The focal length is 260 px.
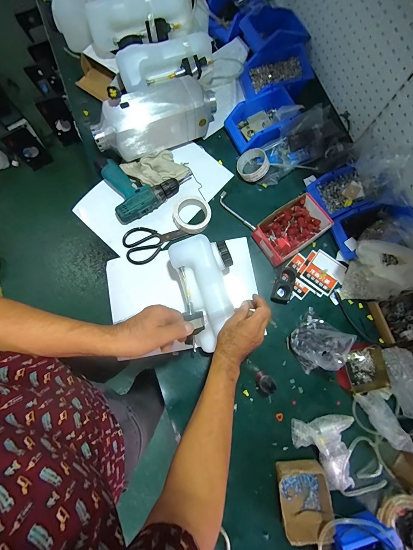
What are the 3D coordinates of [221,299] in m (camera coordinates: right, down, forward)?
(0.031, 0.052, 0.551)

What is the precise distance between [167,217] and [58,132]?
1.291 metres

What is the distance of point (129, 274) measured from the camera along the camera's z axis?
27.31 inches

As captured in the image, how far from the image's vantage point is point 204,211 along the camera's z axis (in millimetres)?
715

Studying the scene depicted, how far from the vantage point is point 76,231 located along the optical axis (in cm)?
147.4

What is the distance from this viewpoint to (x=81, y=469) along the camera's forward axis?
27.1cm

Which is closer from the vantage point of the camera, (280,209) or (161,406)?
(280,209)

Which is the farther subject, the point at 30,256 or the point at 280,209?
the point at 30,256

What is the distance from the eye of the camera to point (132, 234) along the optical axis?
70.5 cm

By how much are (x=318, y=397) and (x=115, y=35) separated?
3.506 feet

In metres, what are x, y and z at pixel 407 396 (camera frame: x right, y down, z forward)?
(0.466, 0.283, 0.595)

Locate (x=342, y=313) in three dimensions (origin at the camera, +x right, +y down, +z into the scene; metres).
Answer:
(0.356, 0.102, 0.672)

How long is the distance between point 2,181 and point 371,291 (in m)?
1.906

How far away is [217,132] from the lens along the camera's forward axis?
77.0 cm

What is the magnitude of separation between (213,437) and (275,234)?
50.3 centimetres

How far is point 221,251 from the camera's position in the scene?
0.587m

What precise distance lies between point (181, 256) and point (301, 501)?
0.620 metres

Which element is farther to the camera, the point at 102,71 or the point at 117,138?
the point at 102,71

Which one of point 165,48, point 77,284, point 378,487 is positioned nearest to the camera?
point 378,487

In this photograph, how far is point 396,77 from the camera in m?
0.577

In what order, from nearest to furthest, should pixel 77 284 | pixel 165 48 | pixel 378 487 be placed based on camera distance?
pixel 378 487
pixel 165 48
pixel 77 284

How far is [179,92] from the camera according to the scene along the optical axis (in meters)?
0.665

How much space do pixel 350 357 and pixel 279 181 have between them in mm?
516
